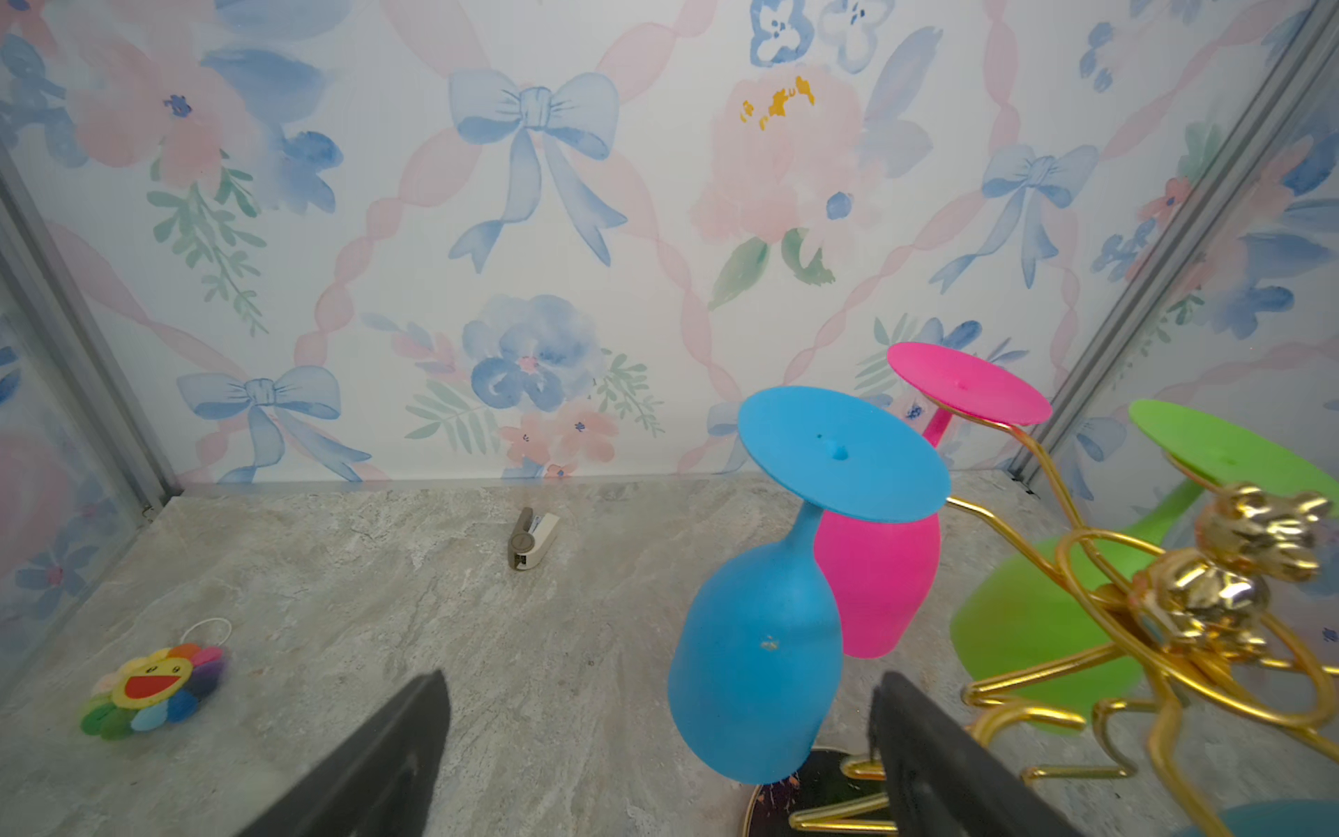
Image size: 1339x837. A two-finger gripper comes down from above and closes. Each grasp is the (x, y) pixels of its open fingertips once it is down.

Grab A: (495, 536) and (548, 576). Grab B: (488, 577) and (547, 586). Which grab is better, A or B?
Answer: A

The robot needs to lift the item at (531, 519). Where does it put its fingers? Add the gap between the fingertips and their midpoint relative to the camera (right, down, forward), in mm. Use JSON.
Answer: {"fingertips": [[506, 539], [561, 550]], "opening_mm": 58, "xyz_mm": [-133, 116, 492]}

